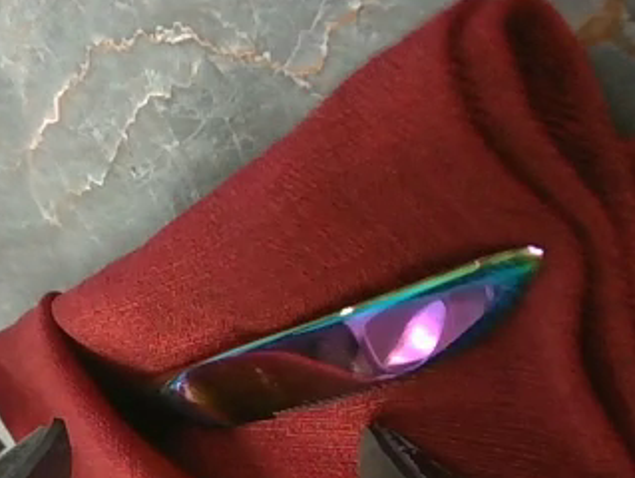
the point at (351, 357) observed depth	0.134 m
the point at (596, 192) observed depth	0.098 m
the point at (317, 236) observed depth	0.126 m
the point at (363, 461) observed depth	0.143 m
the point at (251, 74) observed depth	0.146 m
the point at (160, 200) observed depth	0.188 m
